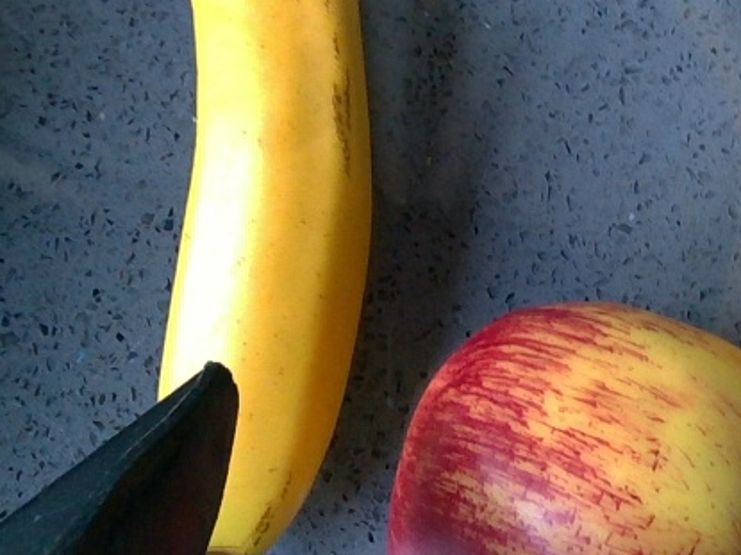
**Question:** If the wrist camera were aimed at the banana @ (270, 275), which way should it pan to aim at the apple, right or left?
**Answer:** Right

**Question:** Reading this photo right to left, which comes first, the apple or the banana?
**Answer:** The apple

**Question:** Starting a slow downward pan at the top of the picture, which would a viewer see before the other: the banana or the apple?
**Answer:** The banana

